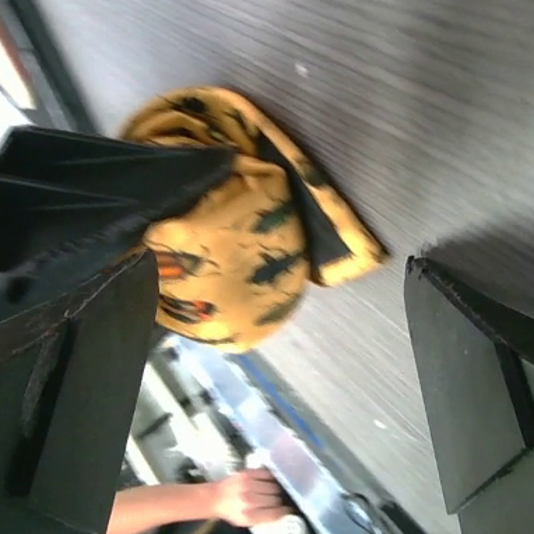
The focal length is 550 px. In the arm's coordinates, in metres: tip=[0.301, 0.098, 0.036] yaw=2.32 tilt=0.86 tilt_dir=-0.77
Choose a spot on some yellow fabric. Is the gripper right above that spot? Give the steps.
Yellow fabric: pixel (238, 266)
Spot straight below the gripper: (345, 218)
Error right in the image ≈ -0.018 m
Error up in the image ≈ -0.020 m
Image right, in the arm's axes = (cos(yaw), sin(yaw)) = (cos(2.32), sin(2.32)) = (-0.681, 0.732)
Image up, in the arm's axes = (-sin(yaw), cos(yaw)) = (-0.732, -0.681)
Move = error right · image right + error up · image up = -0.018 · (-0.681, 0.732) + (-0.020) · (-0.732, -0.681) = (0.027, 0.000) m
New position = tip + move = (0.301, 0.098) + (0.027, 0.000) = (0.328, 0.098) m
Length of the move = √(0.027² + 0.000²) = 0.027 m
Lined up (within 0.02 m)? 0.027 ≥ 0.02, so no
